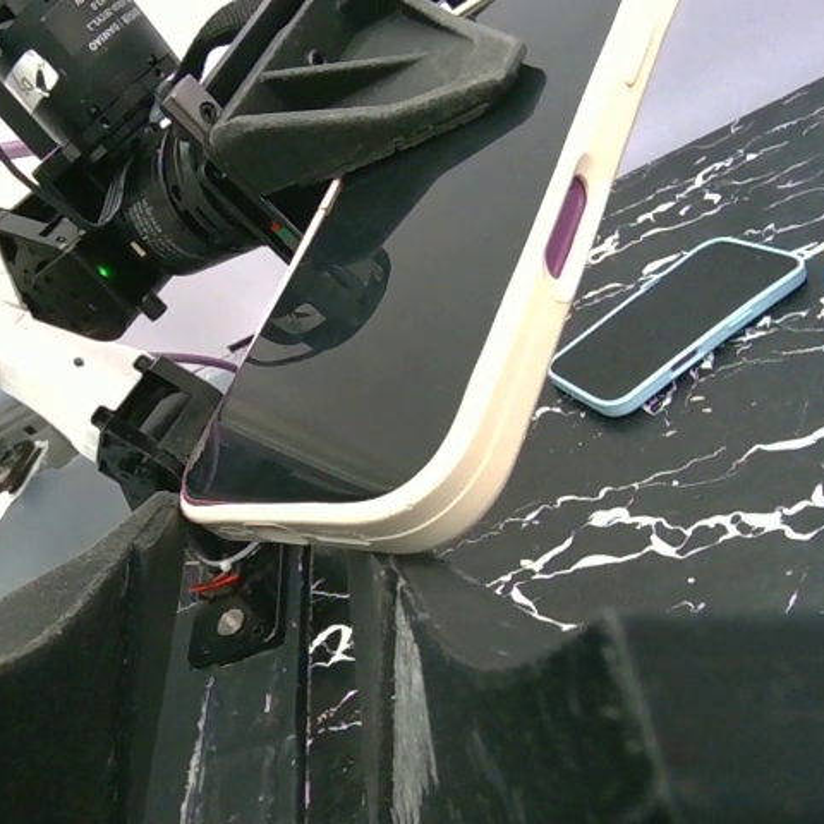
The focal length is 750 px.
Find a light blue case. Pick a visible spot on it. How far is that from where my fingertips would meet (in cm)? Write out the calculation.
Where the fingertips would meet: at (262, 508), depth: about 14.9 cm
Light blue case: at (672, 323), depth: about 45.7 cm
Ahead = object depth - fingertip depth = 45.7 - 14.9 = 30.8 cm
Right of the fingertips: about 23.6 cm
Down from the fingertips: about -7.7 cm
Total distance = sqrt(ahead^2 + right^2 + down^2) = sqrt(30.8^2 + 23.6^2 + (-7.7)^2) = 39.6 cm
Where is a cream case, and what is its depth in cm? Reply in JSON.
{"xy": [534, 369], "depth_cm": 10.1}
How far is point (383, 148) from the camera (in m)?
0.164
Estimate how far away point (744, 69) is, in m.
0.609
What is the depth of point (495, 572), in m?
0.410
